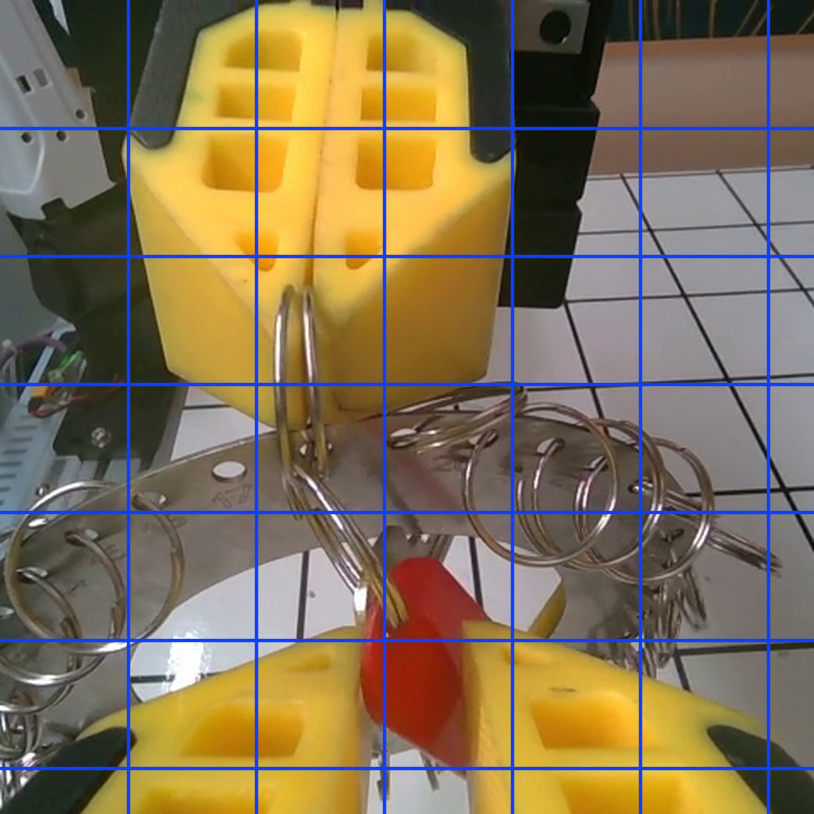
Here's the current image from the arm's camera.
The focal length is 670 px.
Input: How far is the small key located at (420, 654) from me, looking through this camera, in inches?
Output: roughly 3.3 inches
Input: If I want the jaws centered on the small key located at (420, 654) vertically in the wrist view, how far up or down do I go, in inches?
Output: up 0.3 inches
